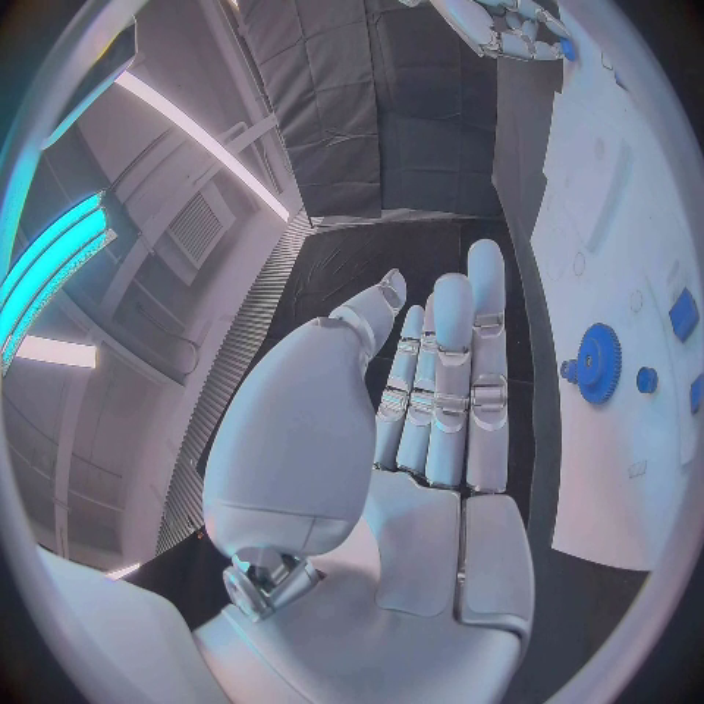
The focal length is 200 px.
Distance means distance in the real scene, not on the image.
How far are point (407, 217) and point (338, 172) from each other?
0.50 m

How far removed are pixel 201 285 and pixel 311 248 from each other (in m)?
1.02

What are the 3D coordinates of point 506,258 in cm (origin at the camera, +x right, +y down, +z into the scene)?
(81.0, -40.6, 84.3)

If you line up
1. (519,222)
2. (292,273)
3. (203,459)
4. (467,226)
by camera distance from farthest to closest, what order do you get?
1. (292,273)
2. (467,226)
3. (203,459)
4. (519,222)

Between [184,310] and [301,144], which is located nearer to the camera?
[301,144]

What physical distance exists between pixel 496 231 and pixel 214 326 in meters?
2.01

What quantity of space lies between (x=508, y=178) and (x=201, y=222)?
1.99 metres

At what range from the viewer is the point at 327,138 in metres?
0.92

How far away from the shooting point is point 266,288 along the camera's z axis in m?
1.26

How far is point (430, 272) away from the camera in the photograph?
3.006 feet

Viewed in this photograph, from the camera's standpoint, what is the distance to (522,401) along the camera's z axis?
59.5cm

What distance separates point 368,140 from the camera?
2.888 feet

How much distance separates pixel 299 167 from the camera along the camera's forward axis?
1.08 meters

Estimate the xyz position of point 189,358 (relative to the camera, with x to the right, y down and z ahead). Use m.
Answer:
(-1.258, 0.033, 1.194)

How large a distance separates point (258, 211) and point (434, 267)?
74.30 inches

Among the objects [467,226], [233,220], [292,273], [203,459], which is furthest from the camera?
[233,220]

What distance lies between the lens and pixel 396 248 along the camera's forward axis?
1045 millimetres

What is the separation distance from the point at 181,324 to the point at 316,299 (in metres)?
1.20

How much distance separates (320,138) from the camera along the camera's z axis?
3.041 feet

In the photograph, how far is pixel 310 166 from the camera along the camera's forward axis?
3.500 feet

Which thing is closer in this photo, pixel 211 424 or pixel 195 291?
pixel 211 424

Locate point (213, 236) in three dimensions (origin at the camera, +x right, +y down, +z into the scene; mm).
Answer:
(-1254, -820, 1369)

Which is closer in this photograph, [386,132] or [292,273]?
[386,132]
